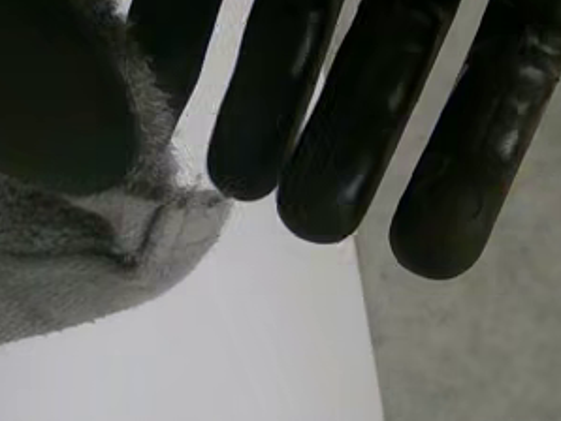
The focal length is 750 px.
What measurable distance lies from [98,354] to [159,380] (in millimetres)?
44

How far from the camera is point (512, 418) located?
1.967 ft

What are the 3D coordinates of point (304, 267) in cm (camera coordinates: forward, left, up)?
(48.4, -1.5, -3.8)

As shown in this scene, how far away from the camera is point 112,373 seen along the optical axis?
0.856 ft

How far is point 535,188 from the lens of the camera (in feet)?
1.81

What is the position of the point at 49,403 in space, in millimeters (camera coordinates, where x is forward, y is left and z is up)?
(226, 73, -61)

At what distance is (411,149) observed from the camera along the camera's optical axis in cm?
57.5

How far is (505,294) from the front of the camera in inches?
22.74

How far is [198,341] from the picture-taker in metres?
0.33

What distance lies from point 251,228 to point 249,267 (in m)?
0.02

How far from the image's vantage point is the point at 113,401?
0.26 meters

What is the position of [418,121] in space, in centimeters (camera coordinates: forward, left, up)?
(56.8, -10.1, 6.6)

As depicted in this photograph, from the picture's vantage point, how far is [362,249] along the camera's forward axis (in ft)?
1.99

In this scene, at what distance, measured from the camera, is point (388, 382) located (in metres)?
0.63
